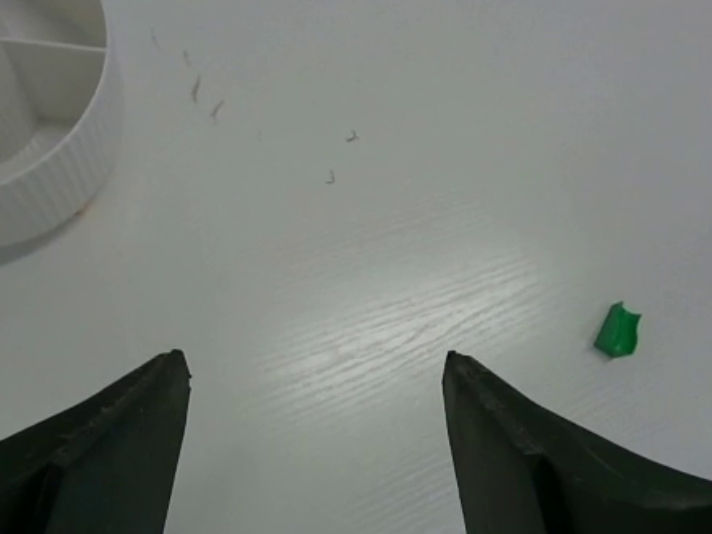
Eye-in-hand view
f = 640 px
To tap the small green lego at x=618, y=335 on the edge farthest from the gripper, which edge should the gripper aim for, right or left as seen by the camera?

right

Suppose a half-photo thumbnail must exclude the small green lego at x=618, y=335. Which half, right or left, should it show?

left

